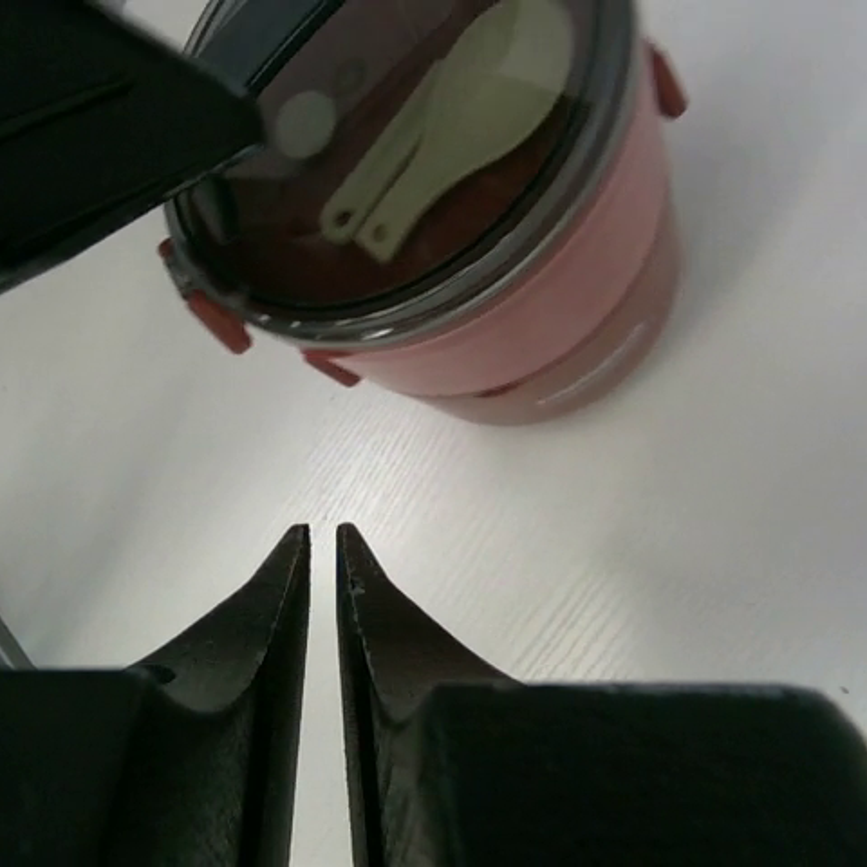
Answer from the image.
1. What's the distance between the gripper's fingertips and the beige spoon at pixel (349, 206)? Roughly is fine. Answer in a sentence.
It's 10 centimetres.
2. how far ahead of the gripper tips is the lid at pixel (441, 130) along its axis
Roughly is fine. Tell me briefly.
10 centimetres from the fingertips.
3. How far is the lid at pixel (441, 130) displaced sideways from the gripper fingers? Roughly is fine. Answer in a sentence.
My estimate is 3 centimetres to the right.
